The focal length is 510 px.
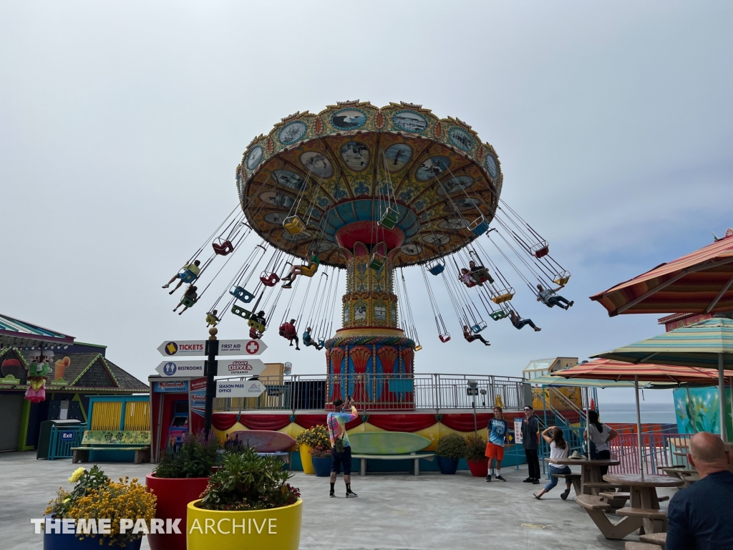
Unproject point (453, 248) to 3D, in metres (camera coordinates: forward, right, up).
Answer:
(25.98, 4.41, 1.36)

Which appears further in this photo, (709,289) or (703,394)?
(703,394)

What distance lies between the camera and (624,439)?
16812 mm

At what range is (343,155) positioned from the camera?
62.1 ft

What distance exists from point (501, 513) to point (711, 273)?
5233 millimetres

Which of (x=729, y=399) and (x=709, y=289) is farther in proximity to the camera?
(x=729, y=399)

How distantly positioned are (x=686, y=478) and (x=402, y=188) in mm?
14486

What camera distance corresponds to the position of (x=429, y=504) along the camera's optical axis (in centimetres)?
923

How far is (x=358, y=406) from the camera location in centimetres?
1641

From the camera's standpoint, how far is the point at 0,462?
1797 cm

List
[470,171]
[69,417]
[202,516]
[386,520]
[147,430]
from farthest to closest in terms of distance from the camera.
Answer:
[69,417] → [470,171] → [147,430] → [386,520] → [202,516]

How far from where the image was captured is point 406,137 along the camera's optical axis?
17.8m

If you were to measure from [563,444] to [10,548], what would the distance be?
28.8 ft

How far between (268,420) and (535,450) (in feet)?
25.4

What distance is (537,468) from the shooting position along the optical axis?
11844 mm

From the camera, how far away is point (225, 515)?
183 inches

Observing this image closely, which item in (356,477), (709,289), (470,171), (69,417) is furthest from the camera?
(69,417)

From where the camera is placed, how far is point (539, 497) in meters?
9.73

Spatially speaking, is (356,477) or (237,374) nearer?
(237,374)

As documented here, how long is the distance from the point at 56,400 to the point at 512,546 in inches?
1091

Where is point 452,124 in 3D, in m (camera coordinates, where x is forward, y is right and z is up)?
(18.39, 3.07, 5.40)

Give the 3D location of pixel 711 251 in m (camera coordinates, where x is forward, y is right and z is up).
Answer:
(4.66, 3.14, 0.21)

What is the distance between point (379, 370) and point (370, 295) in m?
3.01
